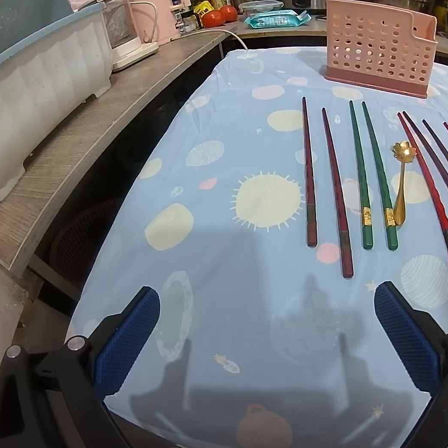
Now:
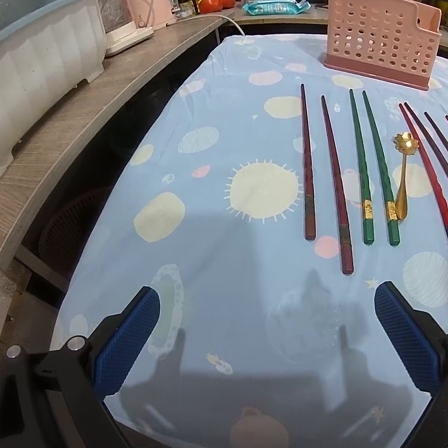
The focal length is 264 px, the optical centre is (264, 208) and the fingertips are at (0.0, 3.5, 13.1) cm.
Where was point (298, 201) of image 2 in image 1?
[301, 210]
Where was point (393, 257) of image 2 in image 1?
[392, 261]
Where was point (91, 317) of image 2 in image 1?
[97, 321]
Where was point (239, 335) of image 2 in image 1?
[244, 338]
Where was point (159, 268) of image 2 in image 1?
[169, 275]
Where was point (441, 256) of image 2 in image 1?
[439, 259]
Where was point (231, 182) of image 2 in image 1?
[236, 193]
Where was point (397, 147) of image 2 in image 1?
[396, 156]
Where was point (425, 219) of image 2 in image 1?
[423, 224]
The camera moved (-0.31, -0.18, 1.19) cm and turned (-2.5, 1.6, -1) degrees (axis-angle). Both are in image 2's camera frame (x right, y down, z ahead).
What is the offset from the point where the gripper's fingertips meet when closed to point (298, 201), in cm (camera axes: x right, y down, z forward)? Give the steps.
Same point in image 1: (301, 210)
Lens distortion: small
Without the rotation = (301, 210) rotated by (2.5, -1.6, 1) degrees = (294, 199)
Disparity in x = 294 - 298 = -4 px, too small to triangulate
Depth by eye ≈ 22.1 cm
Right of the camera = (x - centre x) × depth / focal length = (298 - 264) × 22.1 / 264 = 2.8 cm
Down from the camera = (y - centre y) × depth / focal length = (201 - 208) × 22.1 / 264 = -0.6 cm
From the fingertips = (right, down, depth) - fingertips = (2.8, -0.6, 22.1) - (0.0, 3.5, 13.1) = (2.8, -4.1, 9.0) cm
Between the fingers? no
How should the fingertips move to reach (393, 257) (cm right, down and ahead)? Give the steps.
Same point in image 1: (392, 261)
Lens distortion: large, but it mostly cancels out here
Without the rotation = (392, 261) rotated by (2.5, -1.6, 1) degrees = (381, 251)
Disparity in x = 381 - 393 = -12 px
Pixels from centre = 381 - 264 = 117 px
Depth = (focal length × move right - pixels from centre × move ahead) / disparity = (264 × (-0.31) - 117 × 1.19) / (-12) = (-81.84 - 139.23) / (-12) = -221.07 / (-12) = 18.4 cm
Right of the camera ≈ 9.9 cm
Down from the camera ≈ 3.8 cm
From the fingertips = (right, down, depth) - fingertips = (9.9, 3.8, 18.4) - (0.0, 3.5, 13.1) = (9.9, 0.3, 5.3) cm
Between the fingers? no
